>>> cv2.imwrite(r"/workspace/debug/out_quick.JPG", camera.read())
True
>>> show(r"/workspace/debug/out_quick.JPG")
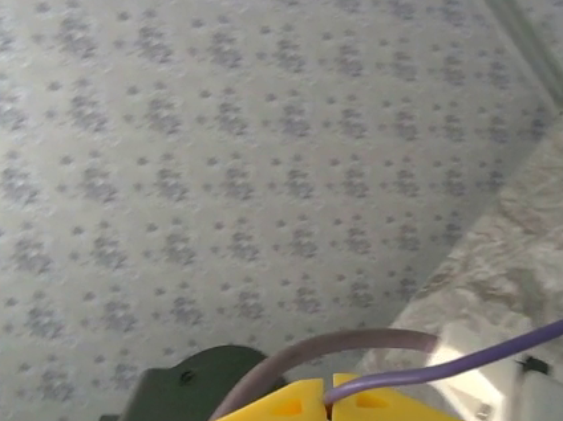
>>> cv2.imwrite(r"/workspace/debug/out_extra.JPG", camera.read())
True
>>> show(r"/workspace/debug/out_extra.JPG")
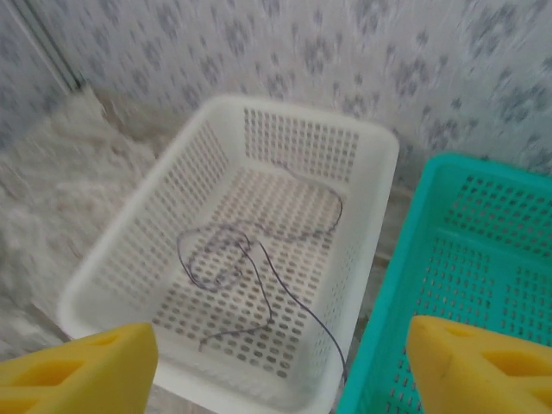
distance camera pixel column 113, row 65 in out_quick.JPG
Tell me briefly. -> It's about 635 millimetres away.
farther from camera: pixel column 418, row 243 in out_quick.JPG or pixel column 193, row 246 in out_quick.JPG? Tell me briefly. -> That's pixel column 418, row 243 in out_quick.JPG.
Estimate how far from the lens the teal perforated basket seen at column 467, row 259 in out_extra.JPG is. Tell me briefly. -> 420 millimetres, roughly.
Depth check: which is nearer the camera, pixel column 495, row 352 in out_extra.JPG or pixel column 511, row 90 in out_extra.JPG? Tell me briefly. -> Pixel column 495, row 352 in out_extra.JPG is nearer the lens.
